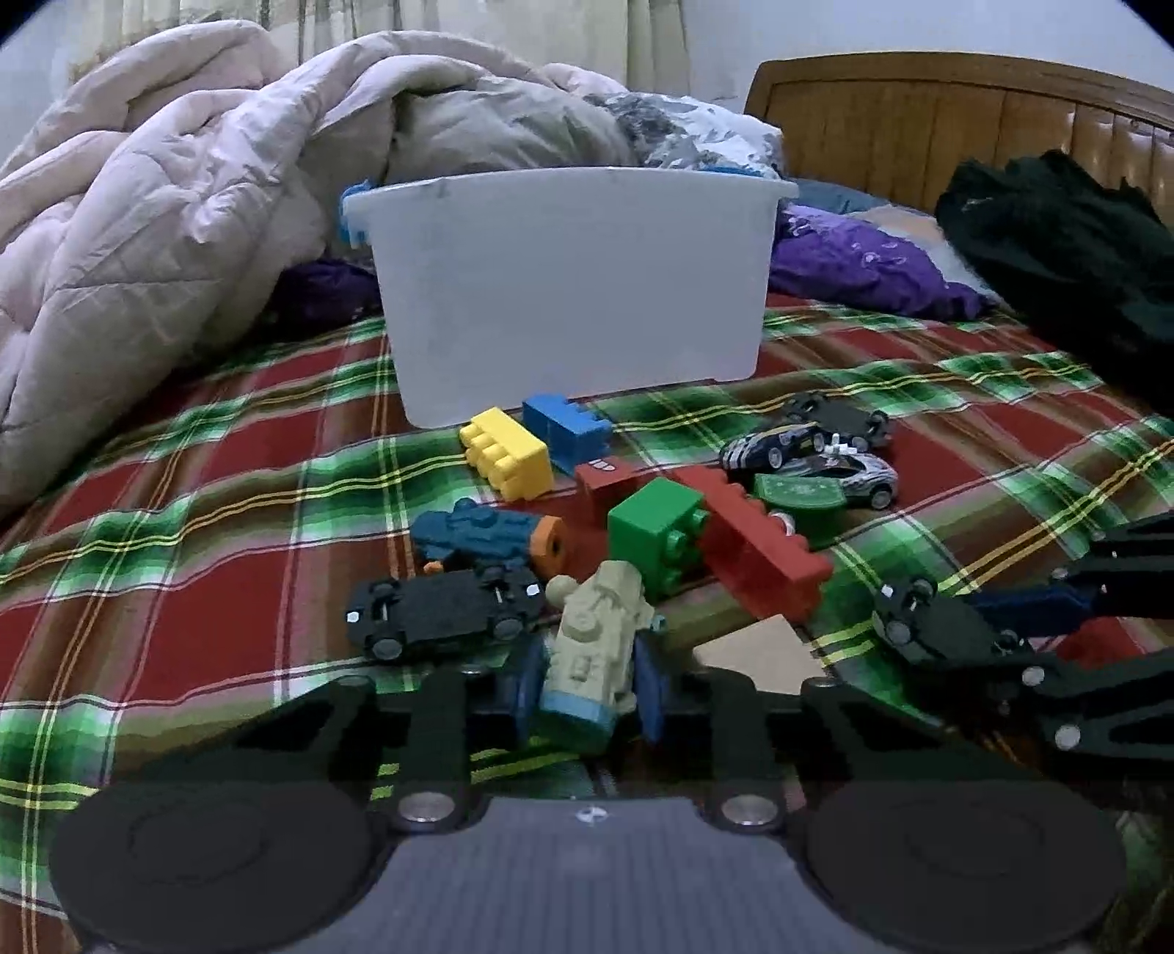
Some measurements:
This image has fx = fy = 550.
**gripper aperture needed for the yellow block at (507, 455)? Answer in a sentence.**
I'd estimate 2.9 cm.

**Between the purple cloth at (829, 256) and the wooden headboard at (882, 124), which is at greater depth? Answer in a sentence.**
The wooden headboard is further away.

